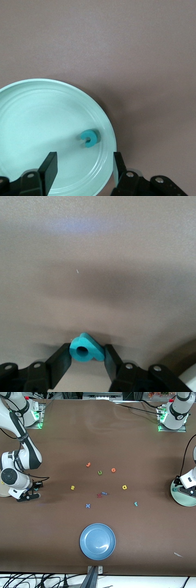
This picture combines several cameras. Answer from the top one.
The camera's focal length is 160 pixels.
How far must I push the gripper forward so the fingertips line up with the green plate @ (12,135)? 0.066 meters.
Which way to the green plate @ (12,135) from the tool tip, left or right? Left.
